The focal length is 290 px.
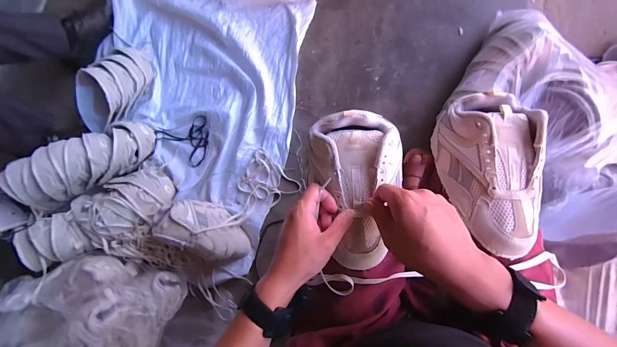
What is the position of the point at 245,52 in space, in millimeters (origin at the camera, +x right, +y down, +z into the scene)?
(-189, -364, 860)

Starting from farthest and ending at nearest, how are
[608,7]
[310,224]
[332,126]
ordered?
[608,7], [332,126], [310,224]

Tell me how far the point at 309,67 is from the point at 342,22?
0.17 m

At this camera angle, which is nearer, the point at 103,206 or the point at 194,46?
the point at 103,206

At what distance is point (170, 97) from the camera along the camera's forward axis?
0.91 meters

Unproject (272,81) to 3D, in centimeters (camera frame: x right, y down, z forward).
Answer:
(-11.1, -28.1, 87.7)

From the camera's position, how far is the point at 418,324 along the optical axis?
39.0cm

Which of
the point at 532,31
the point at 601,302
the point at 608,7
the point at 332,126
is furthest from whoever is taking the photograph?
the point at 608,7

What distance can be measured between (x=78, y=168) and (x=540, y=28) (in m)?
1.18

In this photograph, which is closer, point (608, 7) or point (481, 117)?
point (481, 117)

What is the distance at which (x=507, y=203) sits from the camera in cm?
35.2

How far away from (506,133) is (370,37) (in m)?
0.62

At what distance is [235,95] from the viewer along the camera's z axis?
0.89 m

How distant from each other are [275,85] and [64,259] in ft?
2.51

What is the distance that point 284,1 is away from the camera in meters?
0.87

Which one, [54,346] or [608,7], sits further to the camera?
[608,7]

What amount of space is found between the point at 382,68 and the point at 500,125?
0.55m

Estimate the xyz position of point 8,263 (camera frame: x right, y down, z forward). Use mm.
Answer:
(-890, 267, 850)

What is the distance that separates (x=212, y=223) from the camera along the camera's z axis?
2.576 ft

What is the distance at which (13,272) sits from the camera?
0.85m

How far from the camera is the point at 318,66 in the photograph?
870mm

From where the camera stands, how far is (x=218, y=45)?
0.88 metres

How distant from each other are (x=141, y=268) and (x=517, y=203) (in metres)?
0.90
